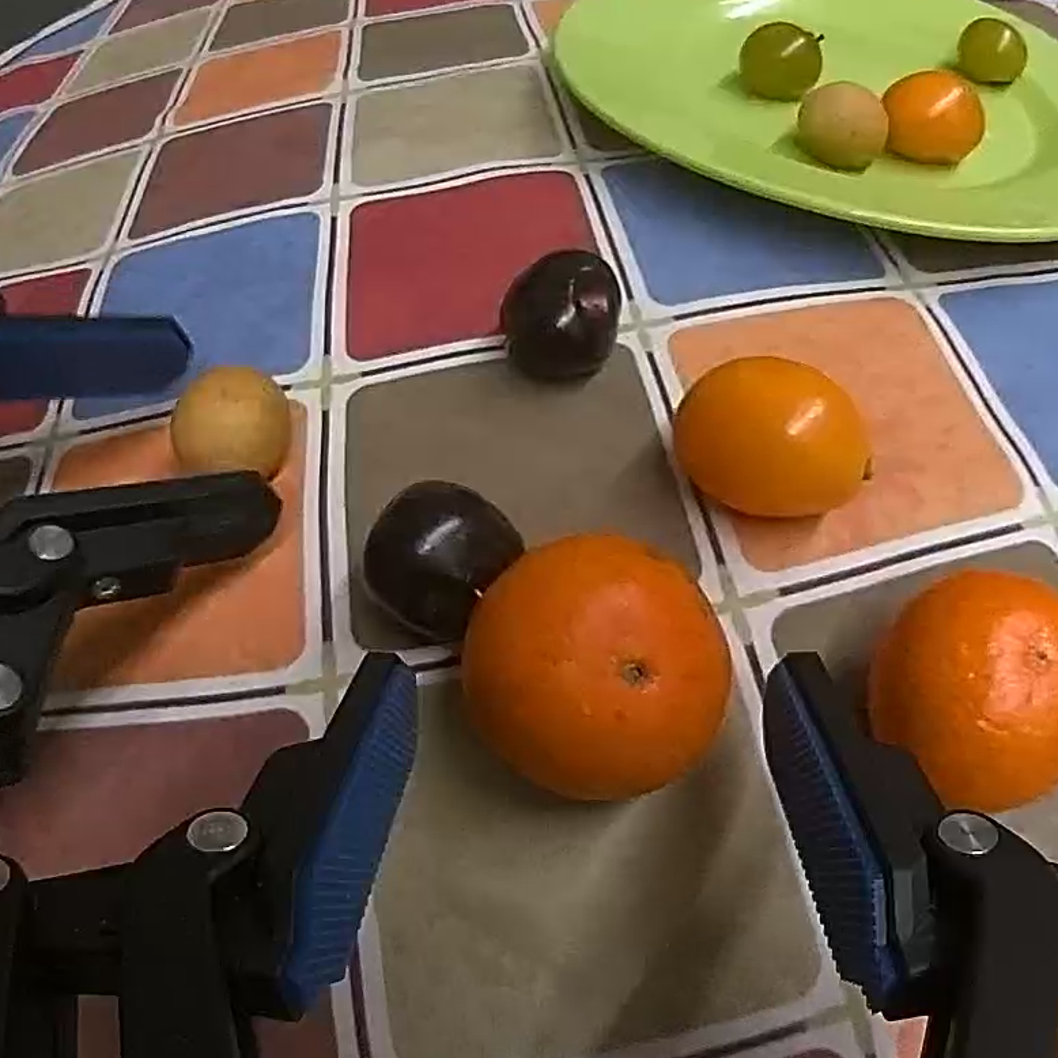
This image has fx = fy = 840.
Could you work out how the green plate at <649, 44> must move to reach the tan round fruit at <234, 412>, in terms of the camera's left/right, up/down and forward/back? left 9.3 cm, down 14.1 cm, back 12.6 cm
Is the tan round fruit at <234, 412> positioned on the right or on the left of the orange fruit at <596, 658>, as seen in the image? left
Tell me whether the orange fruit at <596, 658> has to head closer to the camera or farther from the camera to reach the green plate at <649, 44>. farther
Is a finger opening of 9 cm too small for the orange fruit at <596, 658>? Answer yes or no. no
Which direction on screen, down or up, brings the green plate at <649, 44> to the orange fruit at <596, 658>? down
